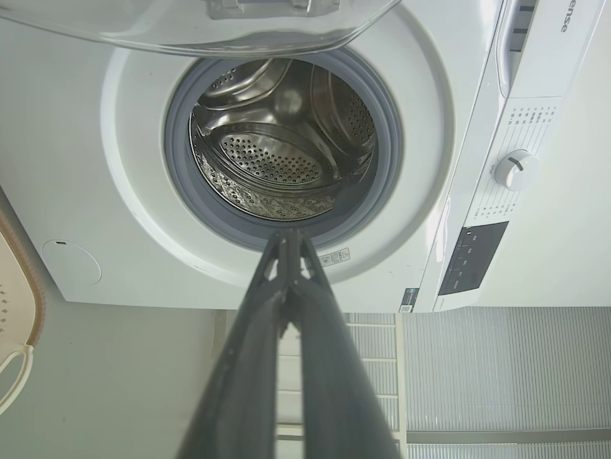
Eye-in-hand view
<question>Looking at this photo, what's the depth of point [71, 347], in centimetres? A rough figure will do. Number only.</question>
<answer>67</answer>
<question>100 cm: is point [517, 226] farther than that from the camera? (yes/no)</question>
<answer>No</answer>
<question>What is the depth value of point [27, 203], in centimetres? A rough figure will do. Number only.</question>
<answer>48</answer>
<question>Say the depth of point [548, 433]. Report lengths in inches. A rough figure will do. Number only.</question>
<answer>78</answer>
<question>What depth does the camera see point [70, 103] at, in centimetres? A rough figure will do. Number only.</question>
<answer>39</answer>
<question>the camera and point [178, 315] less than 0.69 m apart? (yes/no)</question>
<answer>No</answer>
